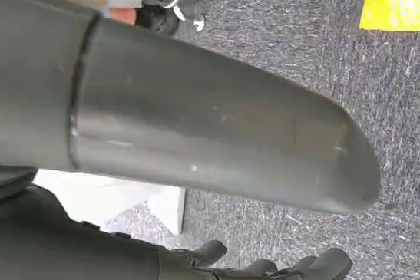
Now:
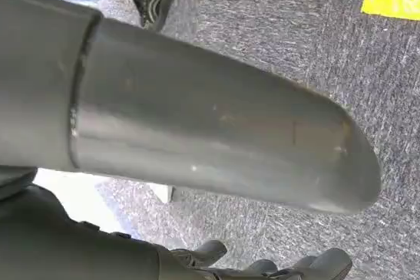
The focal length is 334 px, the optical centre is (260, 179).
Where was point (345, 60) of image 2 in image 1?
[348, 76]
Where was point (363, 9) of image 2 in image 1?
[361, 26]
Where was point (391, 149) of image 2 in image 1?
[404, 161]
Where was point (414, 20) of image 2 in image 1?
[414, 31]
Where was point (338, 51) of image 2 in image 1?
[340, 69]
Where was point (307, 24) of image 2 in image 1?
[307, 46]
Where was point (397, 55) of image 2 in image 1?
[400, 67]
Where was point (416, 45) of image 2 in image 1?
[419, 55]
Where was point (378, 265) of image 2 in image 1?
out of view
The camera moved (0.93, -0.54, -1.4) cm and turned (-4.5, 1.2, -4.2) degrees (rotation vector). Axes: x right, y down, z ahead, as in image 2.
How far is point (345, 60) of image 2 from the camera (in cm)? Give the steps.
Match in image 1: (348, 76)
Lens distortion: small
Corrected for the turn = (348, 76) rotated by (4.5, -1.2, 4.2) degrees = (351, 54)
Shift in x = 351 − 345 = 6 px, too small to triangulate
Estimated depth ≈ 69.7 cm
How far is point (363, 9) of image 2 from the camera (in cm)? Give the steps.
Match in image 1: (361, 26)
Lens distortion: small
Corrected for the turn = (361, 26) rotated by (4.5, -1.2, 4.2) degrees = (369, 2)
Shift in y = 2 − 9 = -7 px, too small to triangulate
Estimated depth ≈ 65.3 cm
